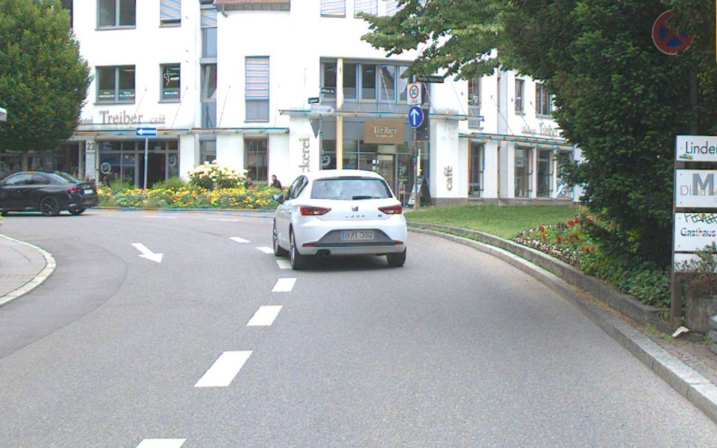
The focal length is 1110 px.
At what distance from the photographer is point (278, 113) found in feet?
158

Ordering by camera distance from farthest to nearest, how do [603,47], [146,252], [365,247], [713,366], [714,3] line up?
[146,252]
[365,247]
[603,47]
[714,3]
[713,366]

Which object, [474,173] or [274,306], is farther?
[474,173]

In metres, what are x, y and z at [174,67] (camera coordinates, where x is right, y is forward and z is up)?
(-8.16, 49.83, 6.66)

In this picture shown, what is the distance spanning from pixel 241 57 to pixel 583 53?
1536 inches

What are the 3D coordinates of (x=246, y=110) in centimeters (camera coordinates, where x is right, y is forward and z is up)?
(-487, 4859, 473)

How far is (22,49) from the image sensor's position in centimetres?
4480

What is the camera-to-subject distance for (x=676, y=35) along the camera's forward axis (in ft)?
33.7

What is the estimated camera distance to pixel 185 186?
133ft

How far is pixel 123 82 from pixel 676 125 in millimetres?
47032

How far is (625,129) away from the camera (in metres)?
10.3

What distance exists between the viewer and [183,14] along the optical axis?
1941 inches

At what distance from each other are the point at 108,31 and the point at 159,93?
148 inches

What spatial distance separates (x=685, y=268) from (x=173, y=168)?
42168mm

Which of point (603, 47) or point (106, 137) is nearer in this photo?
point (603, 47)

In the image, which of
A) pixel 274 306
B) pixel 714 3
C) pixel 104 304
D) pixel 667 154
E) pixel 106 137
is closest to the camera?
pixel 714 3

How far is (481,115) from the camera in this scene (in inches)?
2044

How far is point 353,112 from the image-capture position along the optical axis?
48.7m

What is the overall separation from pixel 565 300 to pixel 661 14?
11.6ft

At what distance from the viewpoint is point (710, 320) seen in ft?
29.2

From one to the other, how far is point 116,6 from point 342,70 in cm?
1180

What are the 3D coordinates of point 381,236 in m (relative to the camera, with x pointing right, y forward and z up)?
(0.32, 15.84, -0.16)

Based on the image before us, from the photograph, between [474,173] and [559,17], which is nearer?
[559,17]
